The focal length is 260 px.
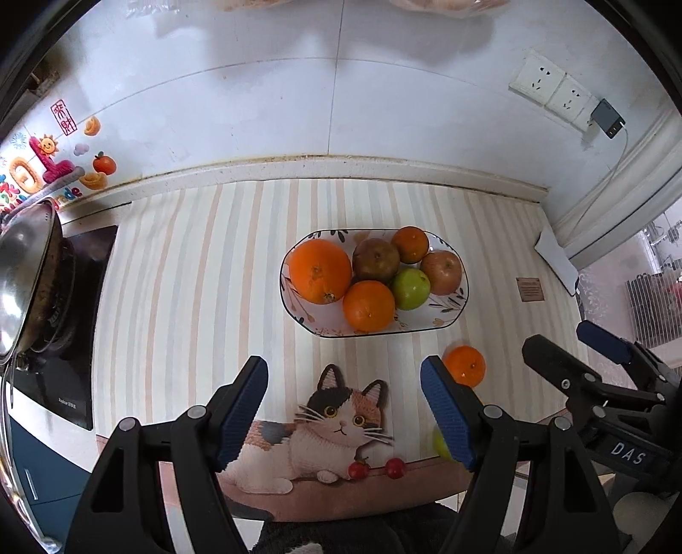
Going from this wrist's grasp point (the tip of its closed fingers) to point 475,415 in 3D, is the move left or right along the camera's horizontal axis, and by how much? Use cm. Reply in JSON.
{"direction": "right", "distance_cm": 4.4}

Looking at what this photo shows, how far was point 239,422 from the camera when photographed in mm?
78

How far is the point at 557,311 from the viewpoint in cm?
40.0

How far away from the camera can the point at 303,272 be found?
0.977 ft

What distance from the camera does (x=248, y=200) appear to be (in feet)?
1.36

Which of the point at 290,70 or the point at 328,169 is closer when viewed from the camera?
the point at 290,70

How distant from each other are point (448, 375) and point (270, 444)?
0.29 m

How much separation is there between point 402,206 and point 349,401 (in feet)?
1.09

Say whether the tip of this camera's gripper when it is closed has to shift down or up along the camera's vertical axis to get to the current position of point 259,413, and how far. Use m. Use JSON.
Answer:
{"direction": "down", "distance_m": 0.126}

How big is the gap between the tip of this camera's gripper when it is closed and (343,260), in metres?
0.19

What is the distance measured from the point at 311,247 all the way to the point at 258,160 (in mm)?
227

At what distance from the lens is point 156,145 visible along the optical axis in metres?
0.31

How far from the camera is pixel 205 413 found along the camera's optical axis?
0.07 metres

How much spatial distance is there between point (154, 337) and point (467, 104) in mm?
600

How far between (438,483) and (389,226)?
16.22 inches

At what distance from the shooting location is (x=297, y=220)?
40.8cm

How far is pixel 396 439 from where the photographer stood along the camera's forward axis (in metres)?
0.30

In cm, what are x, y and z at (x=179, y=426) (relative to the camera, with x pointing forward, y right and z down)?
(6.3, -5.2, 4.3)

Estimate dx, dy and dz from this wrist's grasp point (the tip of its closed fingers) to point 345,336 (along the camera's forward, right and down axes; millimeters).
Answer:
(191, 3, 23)

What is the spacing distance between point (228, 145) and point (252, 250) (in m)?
0.19

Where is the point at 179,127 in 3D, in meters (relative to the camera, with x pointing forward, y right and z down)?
(0.293, -0.257, -0.256)

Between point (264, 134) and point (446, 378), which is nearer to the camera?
point (446, 378)

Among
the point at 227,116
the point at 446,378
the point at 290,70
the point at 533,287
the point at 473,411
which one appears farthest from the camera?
the point at 533,287

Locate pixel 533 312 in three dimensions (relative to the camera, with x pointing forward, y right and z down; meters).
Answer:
(0.393, 0.357, 0.042)

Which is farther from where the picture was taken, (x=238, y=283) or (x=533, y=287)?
(x=533, y=287)

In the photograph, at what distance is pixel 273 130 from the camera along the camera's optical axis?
346mm

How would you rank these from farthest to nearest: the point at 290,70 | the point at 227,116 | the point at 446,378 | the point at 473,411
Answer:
the point at 227,116 → the point at 290,70 → the point at 446,378 → the point at 473,411
